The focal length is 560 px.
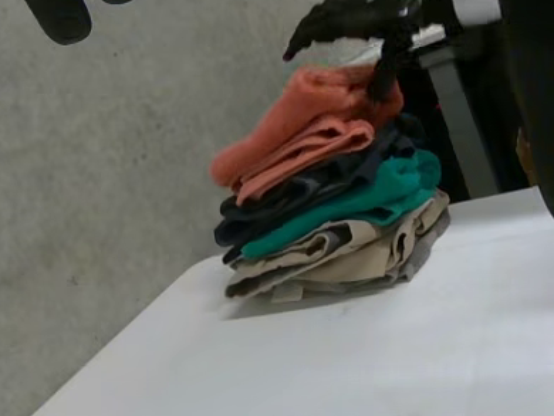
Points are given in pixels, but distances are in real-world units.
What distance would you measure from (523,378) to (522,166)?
163.4cm

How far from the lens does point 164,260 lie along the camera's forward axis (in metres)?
0.95

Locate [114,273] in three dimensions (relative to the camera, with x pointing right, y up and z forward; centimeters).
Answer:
(-24.7, -9.8, 85.9)

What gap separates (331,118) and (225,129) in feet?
2.03

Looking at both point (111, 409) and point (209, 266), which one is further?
point (209, 266)

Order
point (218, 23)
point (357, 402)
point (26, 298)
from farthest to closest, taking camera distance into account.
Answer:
point (218, 23), point (26, 298), point (357, 402)

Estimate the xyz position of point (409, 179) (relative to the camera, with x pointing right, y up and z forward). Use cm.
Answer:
(14.2, 3.1, 59.3)

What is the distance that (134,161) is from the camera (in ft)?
3.07

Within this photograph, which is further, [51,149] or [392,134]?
[51,149]

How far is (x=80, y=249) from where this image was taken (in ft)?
2.68

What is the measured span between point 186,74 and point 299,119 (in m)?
0.58

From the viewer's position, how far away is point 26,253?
74.4 cm

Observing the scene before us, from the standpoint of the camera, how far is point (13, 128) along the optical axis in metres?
0.76

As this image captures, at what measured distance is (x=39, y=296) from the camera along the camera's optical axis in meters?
0.75

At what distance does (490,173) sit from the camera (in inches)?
69.92

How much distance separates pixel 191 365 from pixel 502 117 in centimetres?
160.3

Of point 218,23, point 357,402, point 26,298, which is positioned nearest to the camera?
point 357,402

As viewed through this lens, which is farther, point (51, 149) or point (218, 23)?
point (218, 23)

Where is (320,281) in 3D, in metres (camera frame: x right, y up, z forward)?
(0.050, -0.084, 0.649)

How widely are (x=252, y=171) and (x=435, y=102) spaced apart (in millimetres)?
1436

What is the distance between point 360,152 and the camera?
1.898ft

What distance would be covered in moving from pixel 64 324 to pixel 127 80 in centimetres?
42.3

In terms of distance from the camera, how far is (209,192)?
3.560 feet
